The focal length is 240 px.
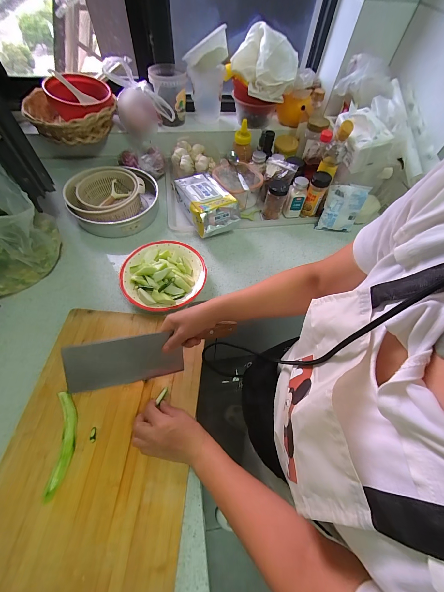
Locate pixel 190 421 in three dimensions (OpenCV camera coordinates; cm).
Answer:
(-5.4, 21.4, 40.6)

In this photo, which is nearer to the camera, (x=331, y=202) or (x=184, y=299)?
(x=184, y=299)

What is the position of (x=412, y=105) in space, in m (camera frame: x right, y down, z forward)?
(0.522, -0.522, 0.653)

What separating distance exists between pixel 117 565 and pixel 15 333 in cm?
47.3

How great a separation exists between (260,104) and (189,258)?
0.559m

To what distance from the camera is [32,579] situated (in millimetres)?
333

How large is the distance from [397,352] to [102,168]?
2.786 ft

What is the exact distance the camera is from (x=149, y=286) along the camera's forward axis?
55.6 cm

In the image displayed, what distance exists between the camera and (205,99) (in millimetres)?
789

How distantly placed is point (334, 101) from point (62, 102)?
0.809 metres

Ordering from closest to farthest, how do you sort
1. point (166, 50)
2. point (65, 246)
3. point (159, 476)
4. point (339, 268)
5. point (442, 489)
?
point (442, 489) → point (339, 268) → point (159, 476) → point (65, 246) → point (166, 50)

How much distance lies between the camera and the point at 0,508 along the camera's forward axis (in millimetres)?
367

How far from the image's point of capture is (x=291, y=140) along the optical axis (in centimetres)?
79.0

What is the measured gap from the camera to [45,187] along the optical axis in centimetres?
55.4

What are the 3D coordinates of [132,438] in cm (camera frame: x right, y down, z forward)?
(-14.5, 23.2, 38.7)

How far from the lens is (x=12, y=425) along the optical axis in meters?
0.441

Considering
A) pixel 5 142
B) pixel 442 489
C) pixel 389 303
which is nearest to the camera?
pixel 442 489

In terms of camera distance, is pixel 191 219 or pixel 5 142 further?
pixel 191 219

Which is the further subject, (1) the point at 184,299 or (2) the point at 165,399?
(1) the point at 184,299

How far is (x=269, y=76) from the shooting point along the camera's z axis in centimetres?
71.1

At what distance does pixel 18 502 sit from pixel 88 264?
484mm

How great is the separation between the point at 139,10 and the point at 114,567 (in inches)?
45.97

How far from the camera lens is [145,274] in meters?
0.562
